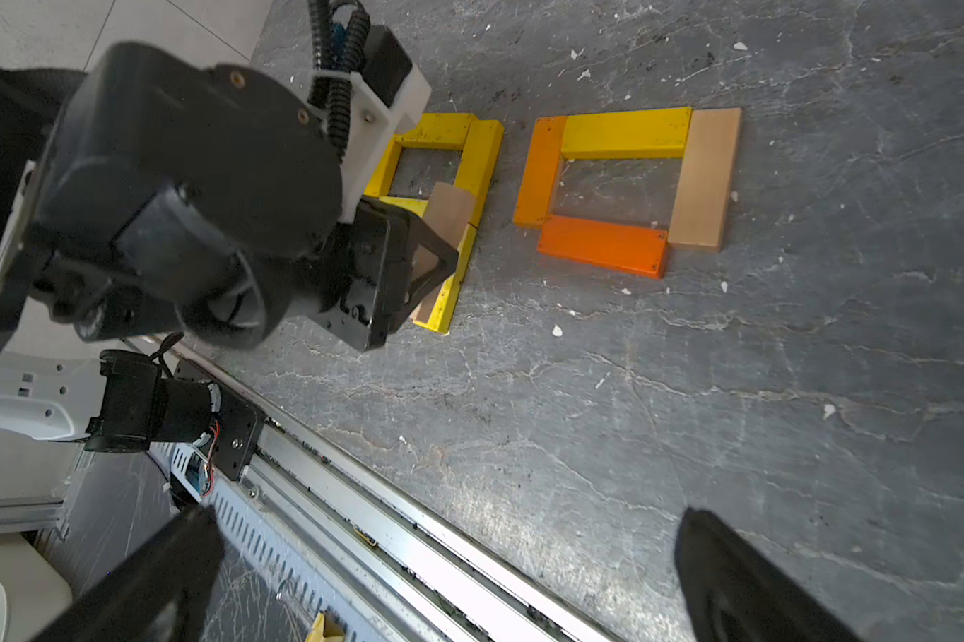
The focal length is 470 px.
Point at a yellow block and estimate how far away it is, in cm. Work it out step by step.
Pixel: (622, 133)
Edge pixels: (562, 134), (687, 132)
Size in pixels = √((687 - 562)² + (134 - 132)²) = 125 px
Actual size ≈ 9.0 cm
Distance from the camera = focal length · actual size / size in pixels = 470 · 9.0 / 125 = 33.8 cm
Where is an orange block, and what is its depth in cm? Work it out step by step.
Pixel: (608, 245)
Edge pixels: (541, 237), (665, 255)
Size in pixels = √((665 - 541)² + (255 - 237)²) = 125 px
Actual size ≈ 8.9 cm
Distance from the camera = focal length · actual size / size in pixels = 470 · 8.9 / 125 = 33.5 cm
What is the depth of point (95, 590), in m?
0.07
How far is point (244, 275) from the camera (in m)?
0.13
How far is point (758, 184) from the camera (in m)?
0.30
